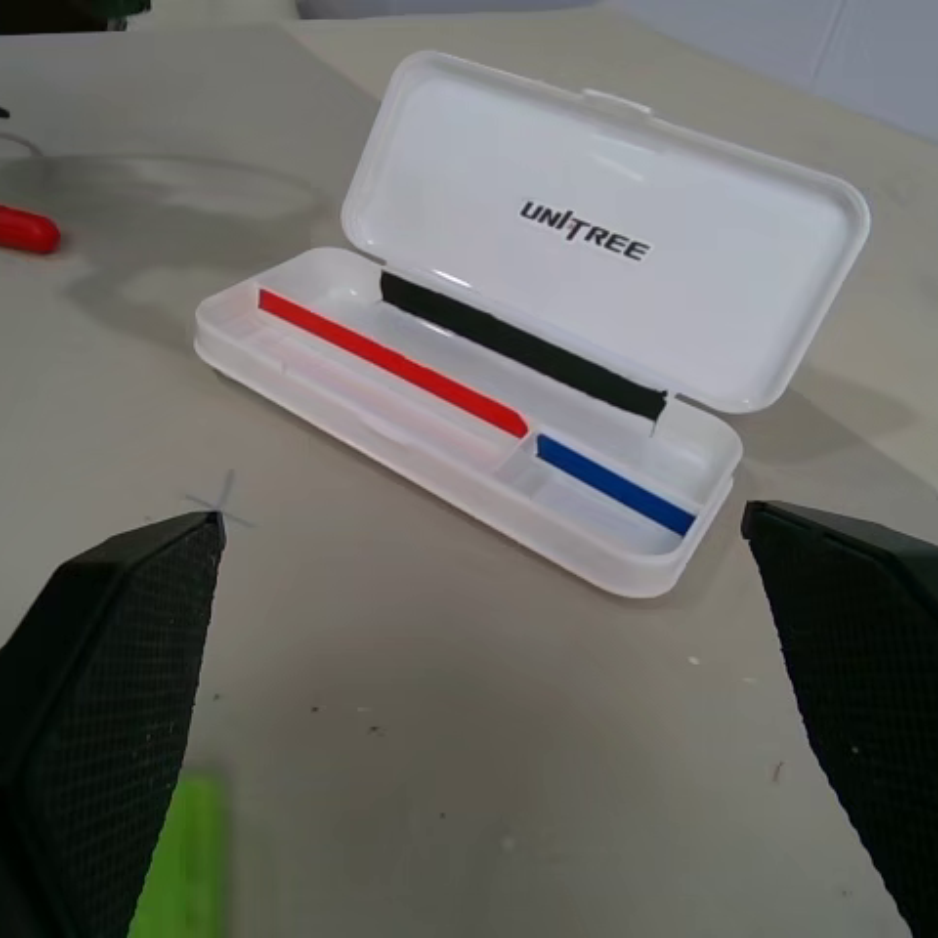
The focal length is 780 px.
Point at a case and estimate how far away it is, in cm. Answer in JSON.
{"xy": [667, 262], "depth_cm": 27.4}
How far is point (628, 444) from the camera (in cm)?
28.3
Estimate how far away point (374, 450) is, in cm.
26.6
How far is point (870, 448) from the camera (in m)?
0.296
